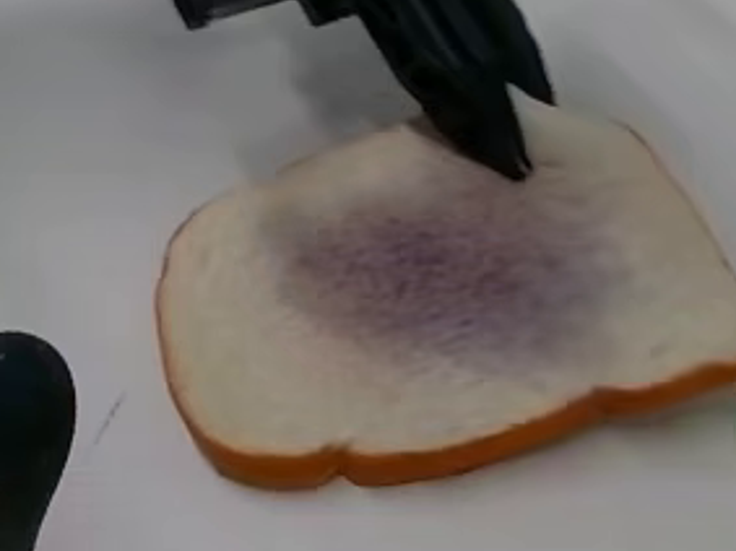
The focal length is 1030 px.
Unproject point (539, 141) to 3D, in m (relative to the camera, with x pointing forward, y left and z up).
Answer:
(0.288, -0.047, 0.036)

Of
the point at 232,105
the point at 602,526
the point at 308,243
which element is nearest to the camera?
the point at 602,526

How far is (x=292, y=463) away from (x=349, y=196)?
83 mm

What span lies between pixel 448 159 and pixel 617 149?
1.79 inches

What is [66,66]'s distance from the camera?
354 millimetres

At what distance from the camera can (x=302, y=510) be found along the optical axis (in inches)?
8.75

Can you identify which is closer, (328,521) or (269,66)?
(328,521)

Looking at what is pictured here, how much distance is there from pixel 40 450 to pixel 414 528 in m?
0.14

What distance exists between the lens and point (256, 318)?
24.7 cm

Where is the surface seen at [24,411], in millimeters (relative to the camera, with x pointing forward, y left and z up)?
(89, 30, -12)

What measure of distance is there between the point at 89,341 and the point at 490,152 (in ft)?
0.38

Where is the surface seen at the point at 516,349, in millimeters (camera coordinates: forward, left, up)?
(237, -34, -17)

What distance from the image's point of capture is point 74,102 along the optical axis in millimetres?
337

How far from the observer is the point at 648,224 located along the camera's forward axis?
0.26 m

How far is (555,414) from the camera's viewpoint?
226 mm

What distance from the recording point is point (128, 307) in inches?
10.65

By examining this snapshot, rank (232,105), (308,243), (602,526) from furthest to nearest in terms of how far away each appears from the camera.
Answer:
1. (232,105)
2. (308,243)
3. (602,526)

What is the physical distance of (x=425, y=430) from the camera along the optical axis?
0.732 ft

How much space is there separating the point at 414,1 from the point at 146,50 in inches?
4.98

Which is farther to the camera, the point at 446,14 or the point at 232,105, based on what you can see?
the point at 232,105

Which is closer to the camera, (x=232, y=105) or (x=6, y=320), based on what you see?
(x=6, y=320)

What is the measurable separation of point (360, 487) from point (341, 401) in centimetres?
1.9

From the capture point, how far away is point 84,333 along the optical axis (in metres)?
0.27
